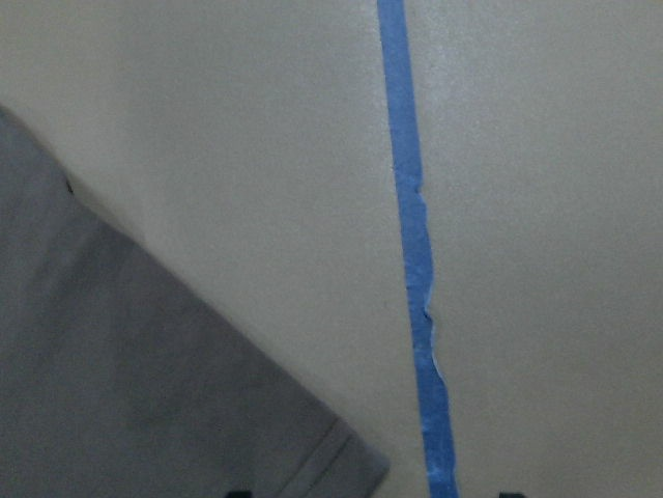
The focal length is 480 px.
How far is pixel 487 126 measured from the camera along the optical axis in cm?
17.5

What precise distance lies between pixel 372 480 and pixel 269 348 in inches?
2.21

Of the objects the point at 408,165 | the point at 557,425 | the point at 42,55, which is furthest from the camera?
the point at 42,55

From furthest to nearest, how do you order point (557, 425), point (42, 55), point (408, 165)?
1. point (42, 55)
2. point (408, 165)
3. point (557, 425)

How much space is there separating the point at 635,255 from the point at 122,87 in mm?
204

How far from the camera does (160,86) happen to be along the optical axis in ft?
0.639

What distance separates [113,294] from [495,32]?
175mm

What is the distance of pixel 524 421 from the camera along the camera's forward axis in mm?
157

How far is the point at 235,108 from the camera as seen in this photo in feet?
0.620

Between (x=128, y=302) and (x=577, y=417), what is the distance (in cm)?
16.2

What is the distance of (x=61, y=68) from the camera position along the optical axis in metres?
0.202

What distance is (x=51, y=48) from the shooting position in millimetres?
204

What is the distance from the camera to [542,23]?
0.179m

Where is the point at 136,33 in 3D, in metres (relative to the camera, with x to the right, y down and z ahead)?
(-0.082, -0.089, 0.200)

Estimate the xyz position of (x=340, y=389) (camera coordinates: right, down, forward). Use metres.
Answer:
(0.003, 0.049, 0.166)

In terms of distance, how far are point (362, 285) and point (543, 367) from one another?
0.217ft

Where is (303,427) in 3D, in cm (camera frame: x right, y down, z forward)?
(-1.0, 6.2, 16.5)

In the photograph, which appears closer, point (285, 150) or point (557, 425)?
point (557, 425)

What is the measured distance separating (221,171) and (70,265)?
0.226ft

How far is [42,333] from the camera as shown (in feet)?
0.595

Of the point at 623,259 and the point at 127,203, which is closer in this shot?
the point at 623,259

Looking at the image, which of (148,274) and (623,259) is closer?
(623,259)

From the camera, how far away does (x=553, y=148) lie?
0.171 metres
